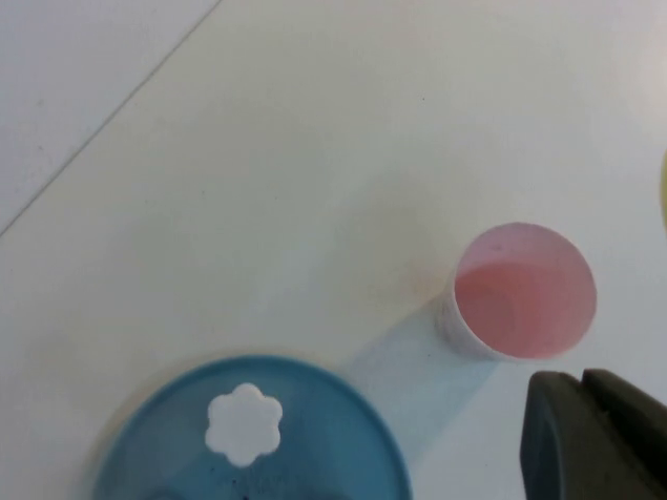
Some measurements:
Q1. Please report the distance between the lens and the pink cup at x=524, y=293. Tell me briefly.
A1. 41.0 cm or so.

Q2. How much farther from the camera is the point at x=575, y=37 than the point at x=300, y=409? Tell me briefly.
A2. 9.2 cm.

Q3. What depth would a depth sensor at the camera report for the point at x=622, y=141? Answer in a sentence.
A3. The point at x=622, y=141 sits about 47.0 cm away.

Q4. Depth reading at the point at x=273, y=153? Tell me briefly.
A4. Around 45.9 cm.

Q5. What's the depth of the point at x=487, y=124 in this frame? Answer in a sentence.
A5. Its depth is about 47.0 cm.

